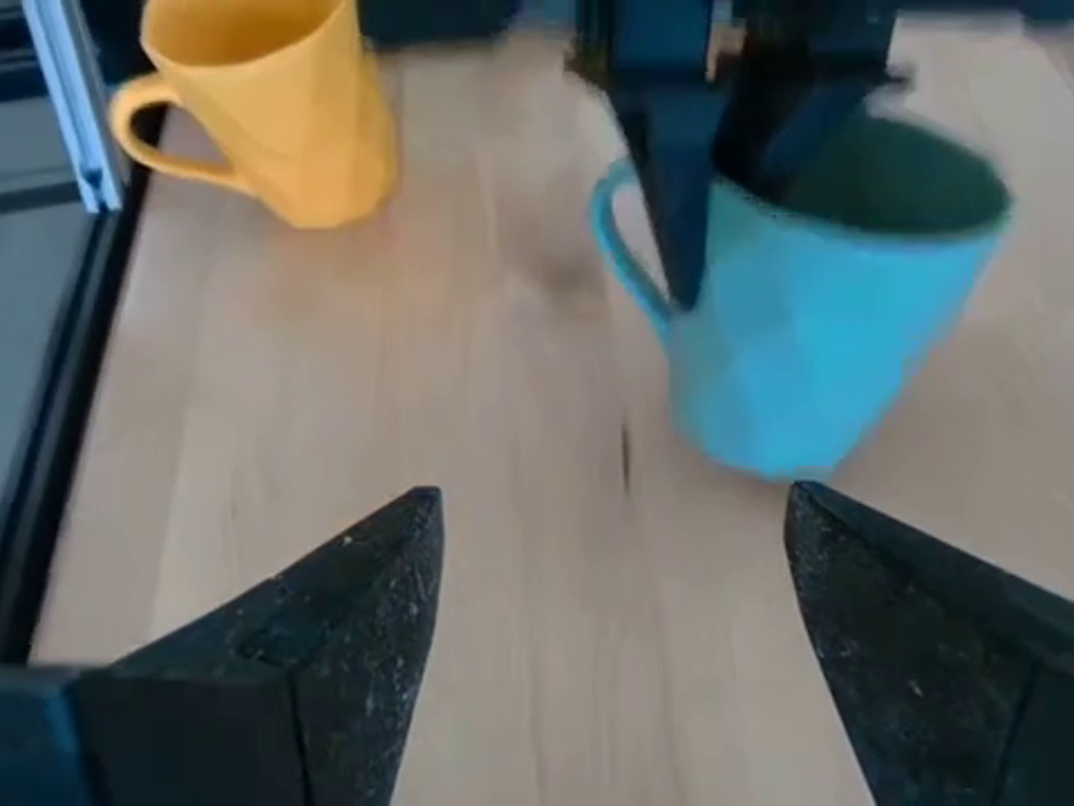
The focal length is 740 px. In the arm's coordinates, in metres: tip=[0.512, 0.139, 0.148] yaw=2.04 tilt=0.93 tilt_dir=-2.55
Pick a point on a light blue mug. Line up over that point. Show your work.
Light blue mug: pixel (844, 267)
Spot straight below the gripper: (650, 706)
Offset right in the image ~ 0.058 m
Offset up in the image ~ 0.085 m
Image right, in the arm's axes = (cos(yaw), sin(yaw)) = (cos(2.04), sin(2.04)) = (-0.452, 0.892)
Image up, in the arm's axes = (-sin(yaw), cos(yaw)) = (-0.892, -0.452)
Move = offset right * image right + offset up * image up = 0.058 * (-0.452, 0.892) + 0.085 * (-0.892, -0.452) = (-0.102, 0.013) m
New position = tip + move = (0.512, 0.139) + (-0.102, 0.013) = (0.410, 0.152) m
Length of the move = sqrt((-0.102)**2 + 0.013**2) = 0.103 m
Lined up to begin with (within 0.02 m)? 0.103 >= 0.02, so no
